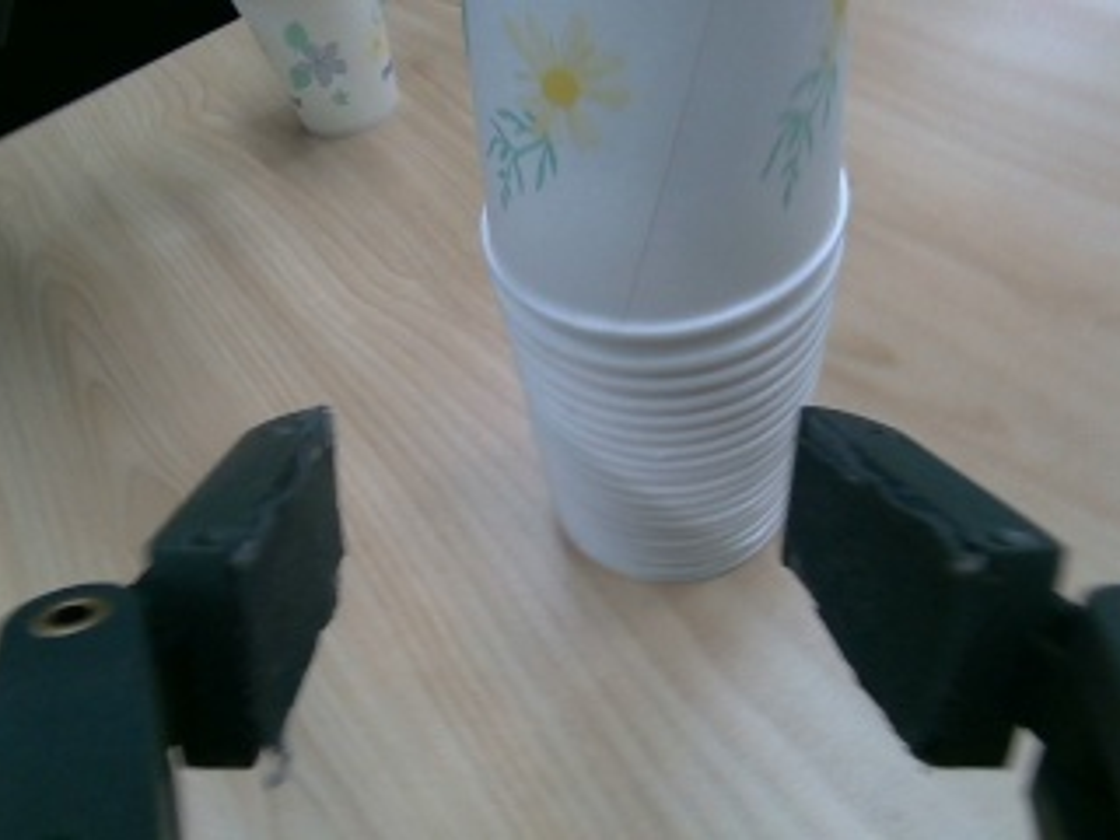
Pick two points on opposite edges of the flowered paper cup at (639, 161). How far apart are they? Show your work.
True size ~ 6.0 cm
Edges: (484, 161), (838, 161)
Size in the image = 838 - 484 = 354 px
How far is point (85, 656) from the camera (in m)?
0.062
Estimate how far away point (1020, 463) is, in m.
0.215
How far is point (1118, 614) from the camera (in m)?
0.063
